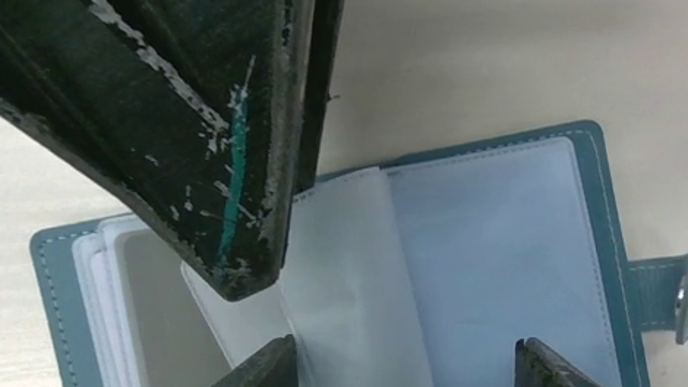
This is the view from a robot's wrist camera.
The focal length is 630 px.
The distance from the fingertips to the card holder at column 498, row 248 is 5 cm.
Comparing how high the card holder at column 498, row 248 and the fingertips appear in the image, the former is higher.
